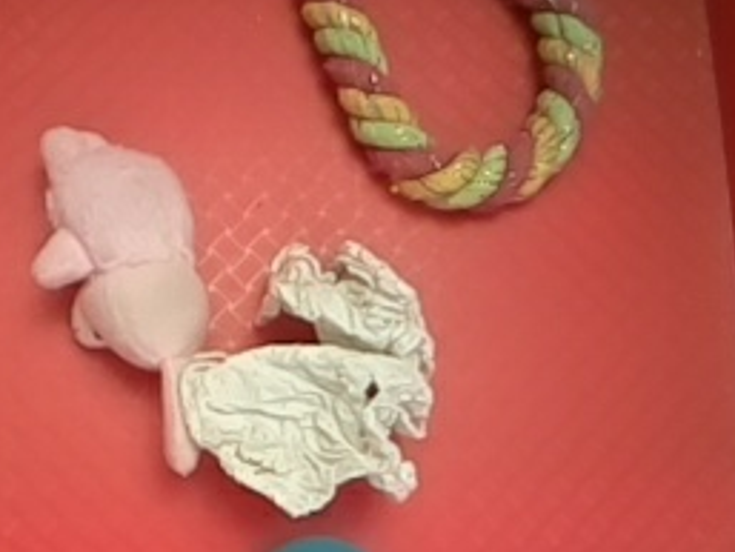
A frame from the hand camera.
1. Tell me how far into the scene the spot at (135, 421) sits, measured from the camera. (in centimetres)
29.4 cm.
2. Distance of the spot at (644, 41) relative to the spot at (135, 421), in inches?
8.7 in.
